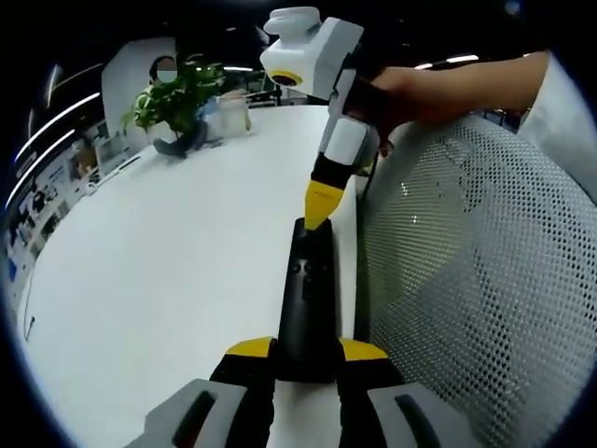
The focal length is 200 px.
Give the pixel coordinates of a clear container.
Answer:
[233,117]

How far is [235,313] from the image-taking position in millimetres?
143

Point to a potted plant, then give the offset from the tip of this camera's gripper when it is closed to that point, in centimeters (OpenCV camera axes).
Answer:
(176, 98), offset (-38.8, -46.5, 24.6)

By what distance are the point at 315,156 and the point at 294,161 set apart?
5.1 centimetres

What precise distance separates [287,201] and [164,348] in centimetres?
22.0

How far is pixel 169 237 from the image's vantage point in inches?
8.16

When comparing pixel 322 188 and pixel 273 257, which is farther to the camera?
pixel 273 257

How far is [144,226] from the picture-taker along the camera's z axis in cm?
22.7

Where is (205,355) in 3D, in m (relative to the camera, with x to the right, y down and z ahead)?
(-0.078, 0.088, 0.115)

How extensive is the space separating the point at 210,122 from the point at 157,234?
0.45 meters

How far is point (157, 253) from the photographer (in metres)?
0.19

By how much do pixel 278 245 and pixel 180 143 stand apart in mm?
526

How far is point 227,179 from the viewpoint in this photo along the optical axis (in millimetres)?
308

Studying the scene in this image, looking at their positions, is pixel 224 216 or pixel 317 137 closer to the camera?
pixel 224 216

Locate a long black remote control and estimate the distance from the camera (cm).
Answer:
(308,299), 12.9 cm

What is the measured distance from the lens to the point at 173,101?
372mm

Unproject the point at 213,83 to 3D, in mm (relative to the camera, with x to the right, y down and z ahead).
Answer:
(-299, -484, 417)

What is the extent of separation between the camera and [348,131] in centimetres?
10.1

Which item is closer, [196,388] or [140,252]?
[196,388]

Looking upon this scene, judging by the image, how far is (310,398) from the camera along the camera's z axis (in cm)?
9.7
